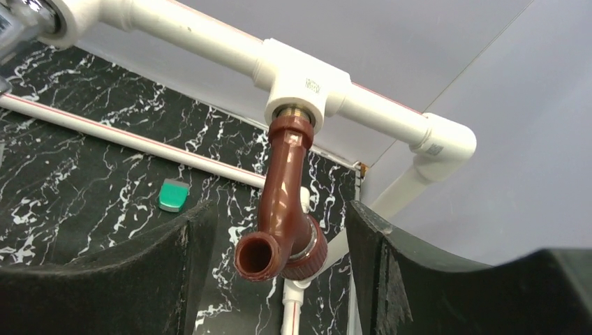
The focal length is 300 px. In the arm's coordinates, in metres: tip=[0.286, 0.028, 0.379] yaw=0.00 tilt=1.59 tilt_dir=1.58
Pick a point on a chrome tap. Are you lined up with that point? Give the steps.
Chrome tap: pixel (27, 15)
Going straight down, the gripper lands at: (280, 206)
Gap right in the image ≈ -0.134 m
Gap up in the image ≈ 0.065 m
Image right, in the arm's axes = (cos(yaw), sin(yaw)) = (cos(0.00), sin(0.00)) = (1.000, 0.000)
Image up, in the arm's axes = (-sin(yaw), cos(yaw)) = (0.000, 1.000)
Move = gap right * image right + gap up * image up = -0.134 * (1.000, 0.000) + 0.065 * (0.000, 1.000) = (-0.134, 0.065) m
Target = tip + move = (0.286, 0.028) + (-0.134, 0.065) = (0.152, 0.093) m
Length of the move = sqrt((-0.134)^2 + 0.065^2) = 0.149 m
Lined up (within 0.02 m)? 0.149 >= 0.02, so no
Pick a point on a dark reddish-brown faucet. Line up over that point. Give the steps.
Dark reddish-brown faucet: pixel (282, 250)
Going straight down, the gripper lands at: (280, 206)
Gap right in the image ≈ 0.002 m
Gap up in the image ≈ -0.023 m
Image right, in the arm's axes = (cos(yaw), sin(yaw)) = (cos(0.00), sin(0.00)) = (1.000, 0.000)
Image up, in the arm's axes = (-sin(yaw), cos(yaw)) = (0.000, 1.000)
Move = gap right * image right + gap up * image up = 0.002 * (1.000, 0.000) + (-0.023) * (0.000, 1.000) = (0.002, -0.023) m
Target = tip + move = (0.286, 0.028) + (0.002, -0.023) = (0.288, 0.005) m
Length of the move = sqrt(0.002^2 + (-0.023)^2) = 0.023 m
Lined up to begin with (within 0.02 m)? 0.023 >= 0.02, so no
